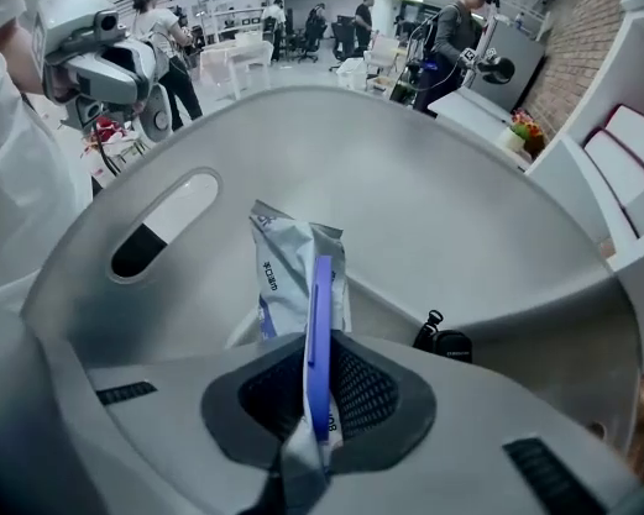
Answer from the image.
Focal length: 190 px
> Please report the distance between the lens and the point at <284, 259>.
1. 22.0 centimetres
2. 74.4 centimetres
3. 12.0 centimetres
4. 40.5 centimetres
3
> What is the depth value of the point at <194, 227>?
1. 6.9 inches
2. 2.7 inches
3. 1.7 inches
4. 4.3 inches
4
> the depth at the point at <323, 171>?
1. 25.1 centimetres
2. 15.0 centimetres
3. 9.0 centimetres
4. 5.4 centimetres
2
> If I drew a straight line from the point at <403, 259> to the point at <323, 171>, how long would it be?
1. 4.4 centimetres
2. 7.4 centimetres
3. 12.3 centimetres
3
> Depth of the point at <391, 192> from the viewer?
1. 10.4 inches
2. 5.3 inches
2
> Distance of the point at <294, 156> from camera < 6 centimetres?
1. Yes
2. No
2
